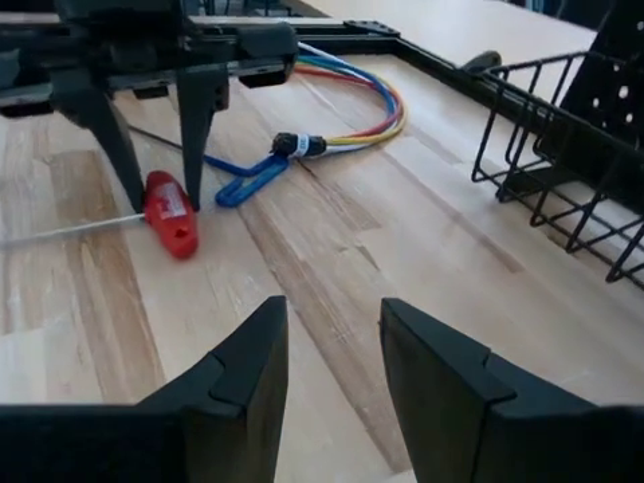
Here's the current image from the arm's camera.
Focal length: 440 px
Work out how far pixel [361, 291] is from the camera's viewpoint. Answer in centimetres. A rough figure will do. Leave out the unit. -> 24
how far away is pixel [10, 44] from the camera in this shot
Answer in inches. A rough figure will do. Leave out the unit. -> 16
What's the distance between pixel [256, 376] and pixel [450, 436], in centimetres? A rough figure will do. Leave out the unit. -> 3
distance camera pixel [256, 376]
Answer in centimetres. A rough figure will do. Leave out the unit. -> 7
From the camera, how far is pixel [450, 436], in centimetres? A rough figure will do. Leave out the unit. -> 7
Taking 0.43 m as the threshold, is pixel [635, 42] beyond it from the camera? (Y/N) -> N.
